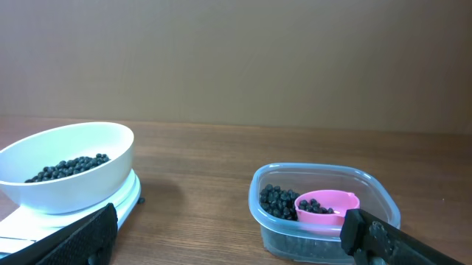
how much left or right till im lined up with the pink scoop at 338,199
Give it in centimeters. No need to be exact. I'd say 14 cm to the right.
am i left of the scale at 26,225 no
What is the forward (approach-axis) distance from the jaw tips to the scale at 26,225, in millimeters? Estimated 149 mm.
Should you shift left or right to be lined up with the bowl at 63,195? Left, I think.
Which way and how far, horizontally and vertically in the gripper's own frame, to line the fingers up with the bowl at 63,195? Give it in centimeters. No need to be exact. The sideways and vertical offset from the gripper's axis to the bowl at 63,195 is 19 cm to the left and 10 cm down.
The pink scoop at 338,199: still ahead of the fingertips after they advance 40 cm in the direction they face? no
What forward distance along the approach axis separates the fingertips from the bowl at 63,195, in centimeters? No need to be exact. Roughly 14 cm ahead of the tips.
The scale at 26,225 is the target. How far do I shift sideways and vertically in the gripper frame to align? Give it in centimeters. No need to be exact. Shift 26 cm to the left and 16 cm down.
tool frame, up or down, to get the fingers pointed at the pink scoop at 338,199 The gripper should go down.
